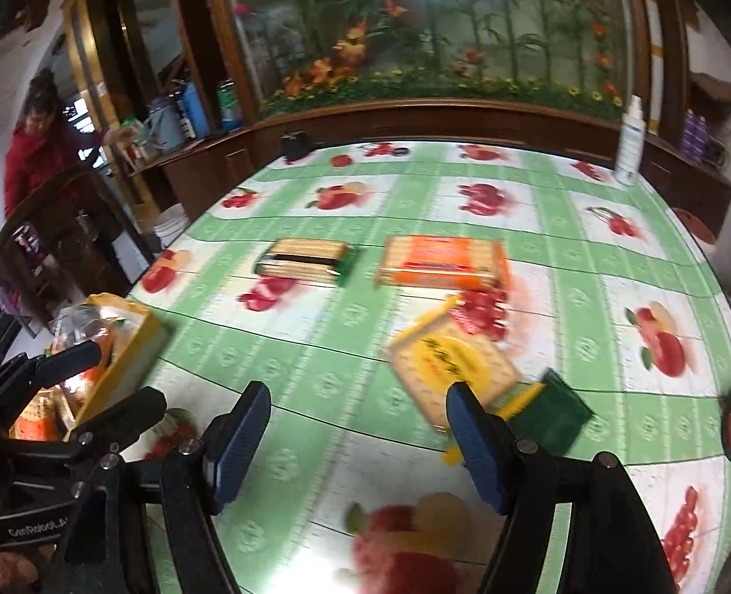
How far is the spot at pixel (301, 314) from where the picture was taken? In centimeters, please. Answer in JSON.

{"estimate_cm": 26.8}

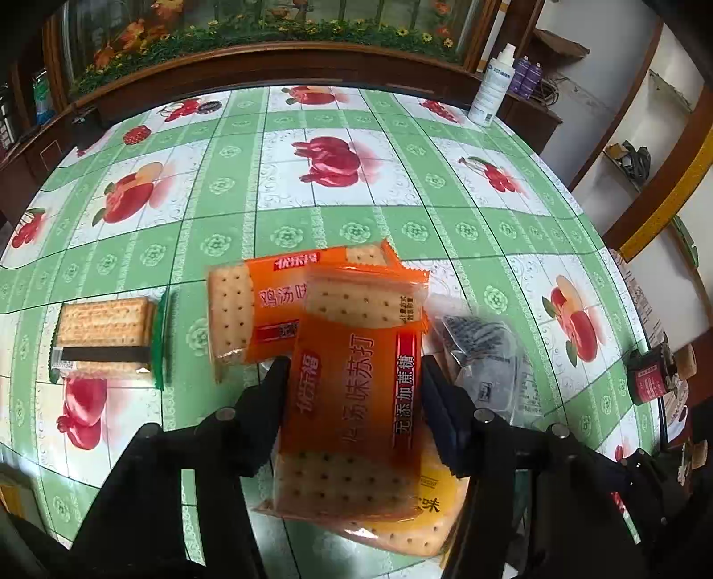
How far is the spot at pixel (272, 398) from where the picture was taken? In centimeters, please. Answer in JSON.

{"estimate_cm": 8.6}

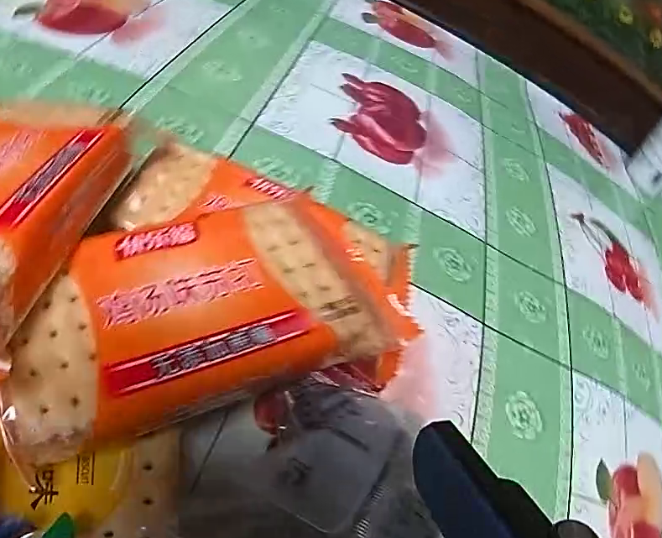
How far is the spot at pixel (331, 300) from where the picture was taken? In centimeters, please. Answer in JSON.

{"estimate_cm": 15.0}

